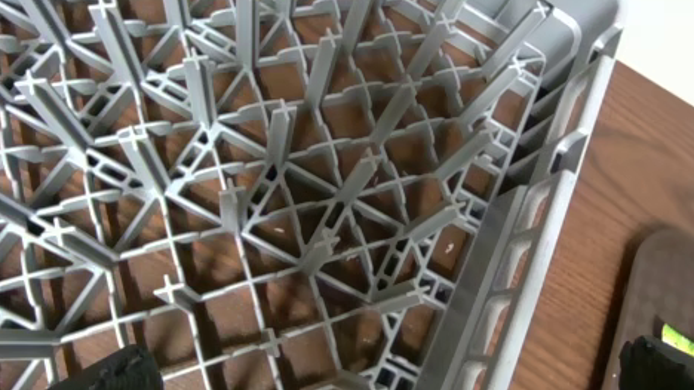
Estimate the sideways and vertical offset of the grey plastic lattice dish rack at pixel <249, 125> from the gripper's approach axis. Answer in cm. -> It's 9.2 cm left and 2.9 cm down.
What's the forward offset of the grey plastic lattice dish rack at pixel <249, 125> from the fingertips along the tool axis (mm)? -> Around 250 mm forward.
